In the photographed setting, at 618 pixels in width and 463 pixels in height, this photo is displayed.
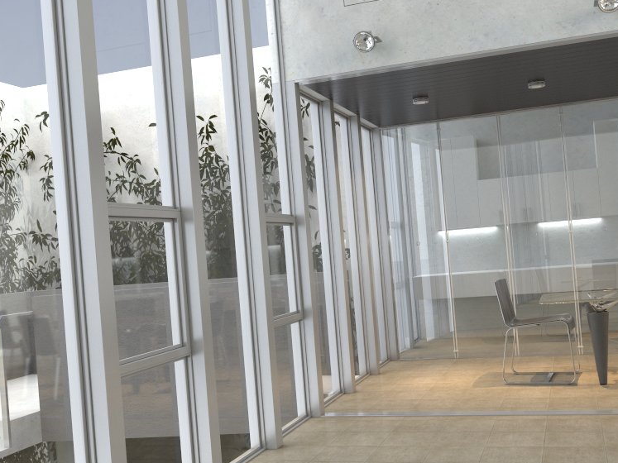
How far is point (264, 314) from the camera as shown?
4.99 m

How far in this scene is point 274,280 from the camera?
5.46m

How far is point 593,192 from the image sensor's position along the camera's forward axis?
25.3 ft

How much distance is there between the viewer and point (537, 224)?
790 cm

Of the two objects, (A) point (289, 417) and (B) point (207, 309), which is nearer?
(B) point (207, 309)

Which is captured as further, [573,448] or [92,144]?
[573,448]

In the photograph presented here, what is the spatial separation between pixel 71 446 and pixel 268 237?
98.9 inches

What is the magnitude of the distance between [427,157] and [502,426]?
3.92m

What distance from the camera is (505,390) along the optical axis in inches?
245

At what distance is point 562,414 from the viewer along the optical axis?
520cm

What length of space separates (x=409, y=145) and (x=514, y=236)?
1556 millimetres

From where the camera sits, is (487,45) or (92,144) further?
(487,45)

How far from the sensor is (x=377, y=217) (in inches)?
334

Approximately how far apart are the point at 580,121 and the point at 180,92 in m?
5.09

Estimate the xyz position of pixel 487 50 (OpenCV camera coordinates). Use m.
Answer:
(1.32, -1.34, 5.39)

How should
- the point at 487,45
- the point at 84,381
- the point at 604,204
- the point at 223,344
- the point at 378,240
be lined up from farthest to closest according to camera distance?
the point at 378,240 > the point at 604,204 > the point at 487,45 > the point at 223,344 > the point at 84,381

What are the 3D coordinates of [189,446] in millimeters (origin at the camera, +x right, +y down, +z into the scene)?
(-666, 1207, 4115)

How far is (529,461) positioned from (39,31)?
11.2 feet

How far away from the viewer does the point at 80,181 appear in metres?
3.31

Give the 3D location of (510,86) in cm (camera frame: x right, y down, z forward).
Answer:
(185, -133, 670)

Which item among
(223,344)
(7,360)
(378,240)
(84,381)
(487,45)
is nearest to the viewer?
(7,360)

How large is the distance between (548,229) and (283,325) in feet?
12.1

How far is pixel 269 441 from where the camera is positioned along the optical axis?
16.3 ft
